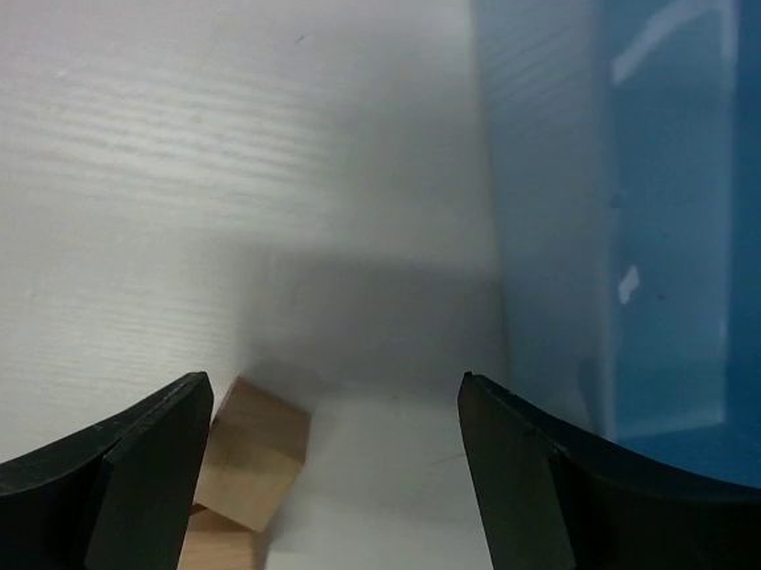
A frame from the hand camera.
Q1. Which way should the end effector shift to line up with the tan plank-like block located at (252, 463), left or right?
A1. Measured against the claw, the tan plank-like block located at (252, 463) lies left.

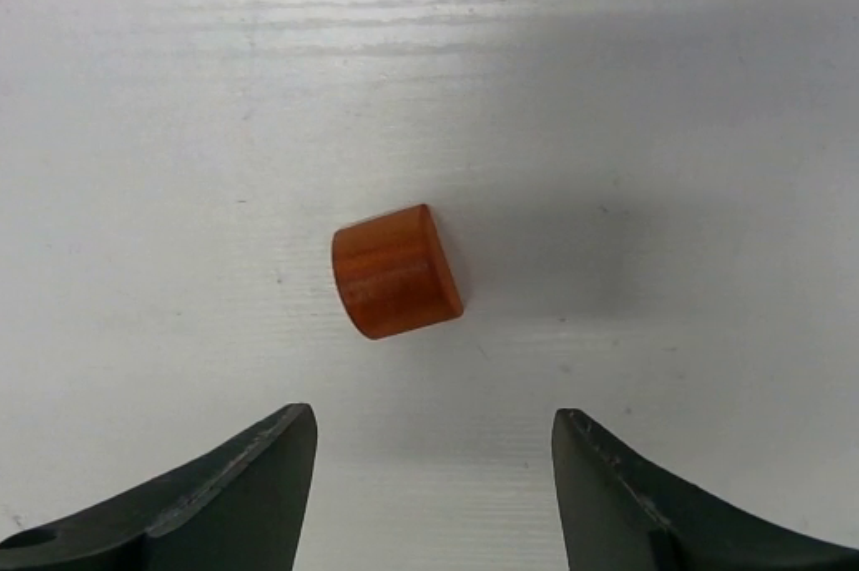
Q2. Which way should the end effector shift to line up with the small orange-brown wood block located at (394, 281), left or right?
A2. Measured against the claw, the small orange-brown wood block located at (394, 281) lies left.

